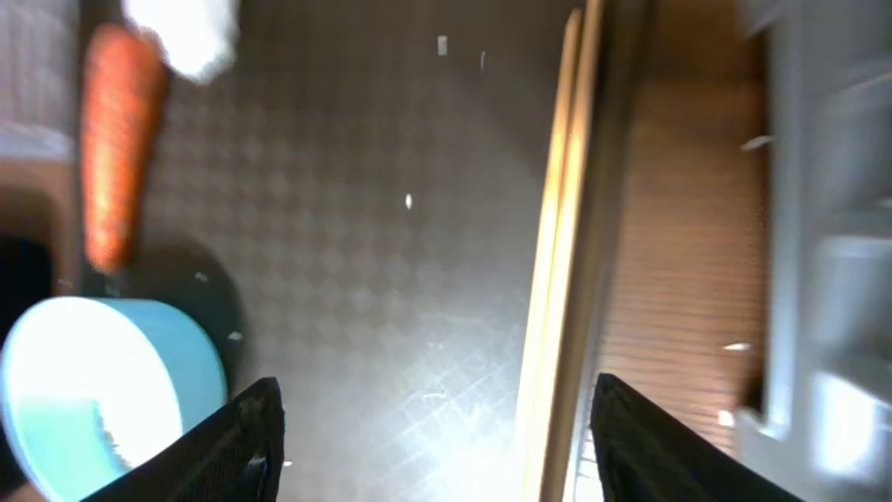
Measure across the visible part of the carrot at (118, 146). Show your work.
True span ≈ 13.6 cm
Edge pixels: (107, 272), (129, 32)
Apparent span = sqrt((129 - 107)^2 + (272 - 32)^2) = 241 px
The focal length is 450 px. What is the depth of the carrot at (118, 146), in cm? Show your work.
Depth = focal length * true span / apparent span = 450 * 13.6 / 241 = 25.4 cm
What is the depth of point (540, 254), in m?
0.204
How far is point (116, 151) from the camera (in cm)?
24.3
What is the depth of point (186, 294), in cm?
26.2
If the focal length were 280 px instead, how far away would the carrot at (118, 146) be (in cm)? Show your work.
Depth = focal length * true span / apparent span = 280 * 13.6 / 241 = 15.8 cm
